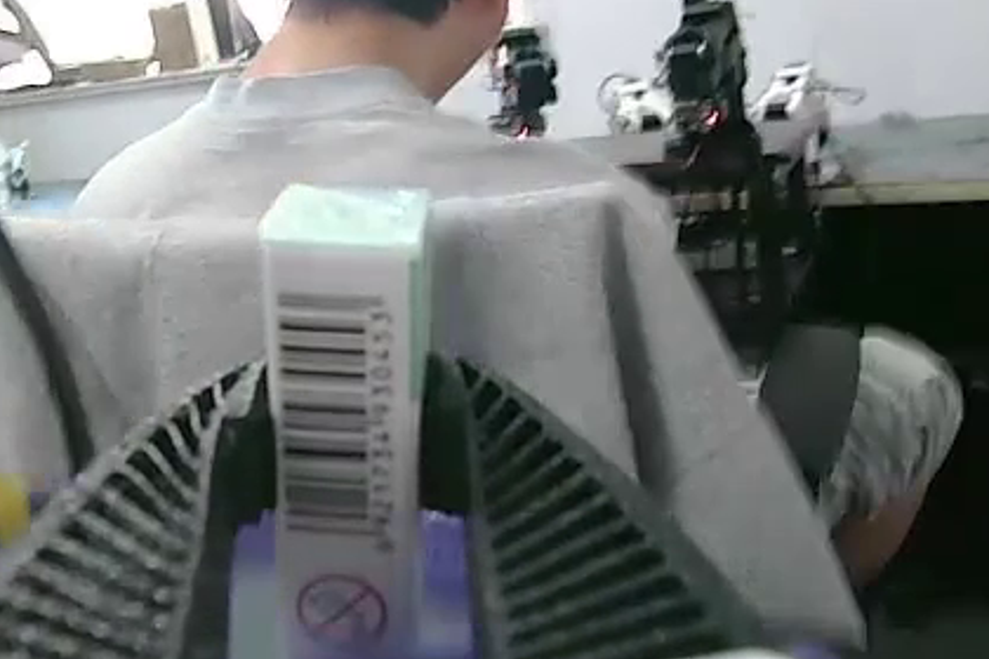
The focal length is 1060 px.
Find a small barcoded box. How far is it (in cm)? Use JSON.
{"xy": [349, 283], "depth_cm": 11.7}
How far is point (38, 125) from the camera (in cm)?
222.7
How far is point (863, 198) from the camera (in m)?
1.13
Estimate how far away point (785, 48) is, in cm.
147.3
